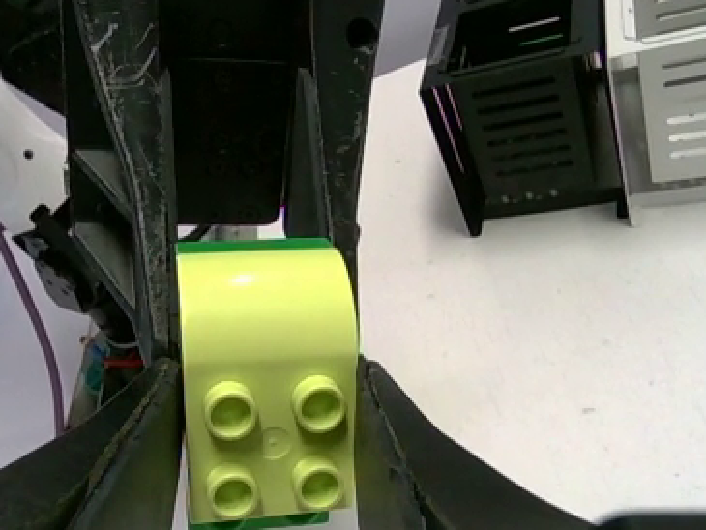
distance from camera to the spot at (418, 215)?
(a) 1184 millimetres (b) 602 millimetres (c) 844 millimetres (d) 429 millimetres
(b)
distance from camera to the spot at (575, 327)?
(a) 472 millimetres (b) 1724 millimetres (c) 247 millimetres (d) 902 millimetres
(a)
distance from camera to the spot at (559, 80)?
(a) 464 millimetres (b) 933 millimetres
(a)
